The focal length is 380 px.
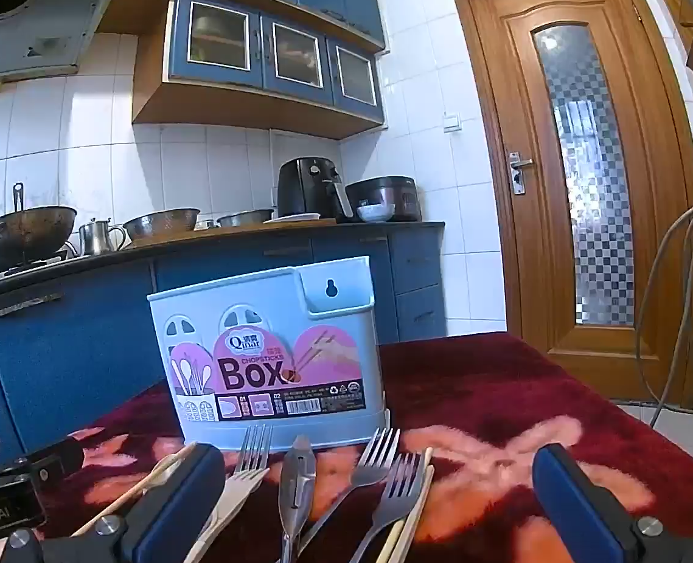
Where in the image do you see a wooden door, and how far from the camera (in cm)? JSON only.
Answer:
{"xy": [577, 180], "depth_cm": 123.4}

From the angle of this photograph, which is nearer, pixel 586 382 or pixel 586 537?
pixel 586 537

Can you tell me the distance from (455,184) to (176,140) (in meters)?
1.175

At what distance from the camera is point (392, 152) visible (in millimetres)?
1760

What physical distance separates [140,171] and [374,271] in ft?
3.027

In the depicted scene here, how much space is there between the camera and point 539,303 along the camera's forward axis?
54.89 inches

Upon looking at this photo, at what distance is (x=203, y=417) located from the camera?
285mm

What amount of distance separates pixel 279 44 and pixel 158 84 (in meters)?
0.534

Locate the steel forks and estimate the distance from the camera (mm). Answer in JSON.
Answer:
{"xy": [383, 453], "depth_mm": 233}

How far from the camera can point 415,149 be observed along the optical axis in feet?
5.507

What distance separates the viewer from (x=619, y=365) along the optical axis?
1.173 meters

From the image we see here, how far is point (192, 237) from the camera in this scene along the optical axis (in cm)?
77.0

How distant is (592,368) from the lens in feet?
4.097

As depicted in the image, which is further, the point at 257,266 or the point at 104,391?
the point at 257,266

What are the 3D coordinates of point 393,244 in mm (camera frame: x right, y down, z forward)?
(172, -140, 1379)

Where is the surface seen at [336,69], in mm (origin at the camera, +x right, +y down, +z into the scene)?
(-64, -956, 1477)

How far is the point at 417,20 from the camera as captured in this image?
5.060ft

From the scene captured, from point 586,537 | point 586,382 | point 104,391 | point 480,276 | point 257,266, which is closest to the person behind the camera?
point 586,537

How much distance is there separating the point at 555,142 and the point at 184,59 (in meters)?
1.369

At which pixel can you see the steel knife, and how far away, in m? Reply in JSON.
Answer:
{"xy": [294, 502], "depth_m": 0.177}
